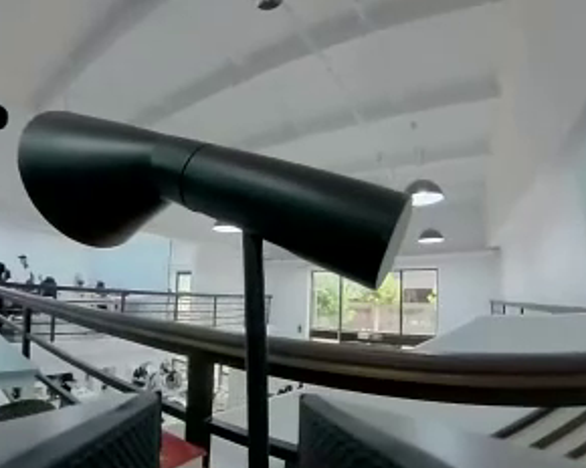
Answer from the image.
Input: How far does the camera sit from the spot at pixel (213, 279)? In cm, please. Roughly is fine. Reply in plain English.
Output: From the viewpoint of this photo, the spot at pixel (213, 279) is 543 centimeters away.
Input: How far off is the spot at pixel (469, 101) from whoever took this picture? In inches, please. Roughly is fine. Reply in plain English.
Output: The z-distance from the camera to the spot at pixel (469, 101) is 156 inches.
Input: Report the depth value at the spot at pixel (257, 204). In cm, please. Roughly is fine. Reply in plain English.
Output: From where the picture was taken, the spot at pixel (257, 204) is about 16 centimeters away.
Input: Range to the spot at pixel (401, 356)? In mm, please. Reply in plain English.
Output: The range from the camera to the spot at pixel (401, 356) is 551 millimeters.
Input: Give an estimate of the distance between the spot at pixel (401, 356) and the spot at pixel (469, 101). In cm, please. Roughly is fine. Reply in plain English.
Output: In the real scene, the spot at pixel (401, 356) and the spot at pixel (469, 101) are separated by 458 centimeters, point to point.
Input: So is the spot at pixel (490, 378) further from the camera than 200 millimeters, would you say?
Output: Yes.
